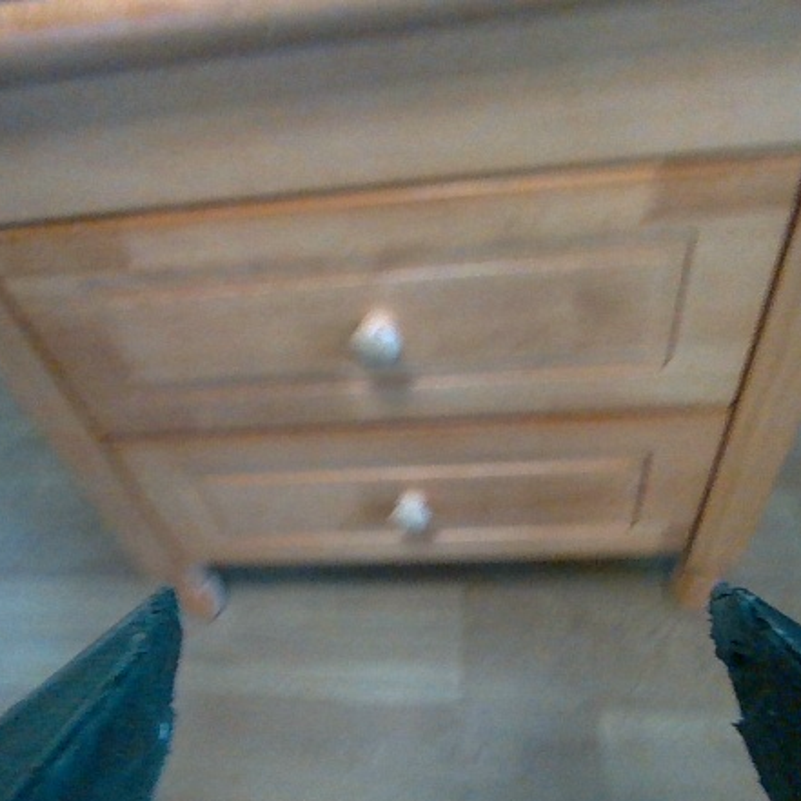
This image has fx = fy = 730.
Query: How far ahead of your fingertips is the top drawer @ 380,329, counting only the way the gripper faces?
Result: Around 10.1 inches to go.
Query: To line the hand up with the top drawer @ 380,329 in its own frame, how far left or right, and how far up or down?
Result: Go 0.3 inches to the left and 2.3 inches down.
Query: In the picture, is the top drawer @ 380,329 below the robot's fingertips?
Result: No.
